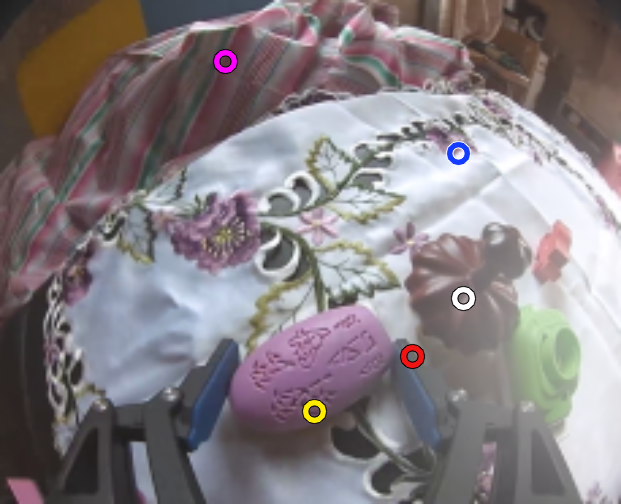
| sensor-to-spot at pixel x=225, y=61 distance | 26 cm. |
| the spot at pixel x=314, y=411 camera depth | 9 cm. |
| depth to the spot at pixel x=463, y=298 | 10 cm. |
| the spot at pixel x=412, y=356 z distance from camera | 9 cm. |
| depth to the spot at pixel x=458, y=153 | 21 cm. |
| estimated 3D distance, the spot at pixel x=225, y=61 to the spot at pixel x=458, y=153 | 30 cm. |
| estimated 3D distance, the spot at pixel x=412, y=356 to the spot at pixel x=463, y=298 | 3 cm. |
